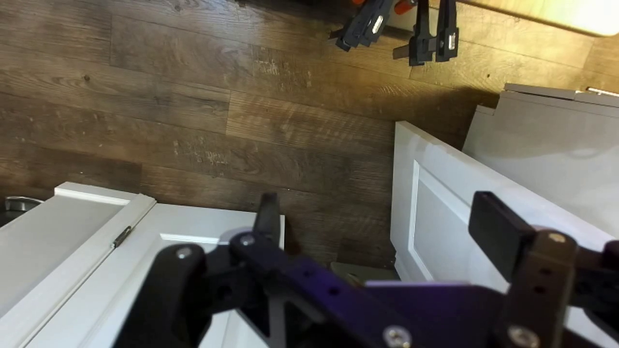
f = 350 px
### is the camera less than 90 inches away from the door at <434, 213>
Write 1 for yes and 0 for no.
1

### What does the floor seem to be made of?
Wood or wood-look planks

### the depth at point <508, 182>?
25.1 inches

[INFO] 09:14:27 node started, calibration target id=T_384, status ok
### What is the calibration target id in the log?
T_384

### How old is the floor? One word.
Unknown

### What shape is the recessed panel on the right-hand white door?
The recessed panel looks rectangular.

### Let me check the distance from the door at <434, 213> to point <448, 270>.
5.6 inches

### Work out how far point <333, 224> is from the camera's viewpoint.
51.3 inches

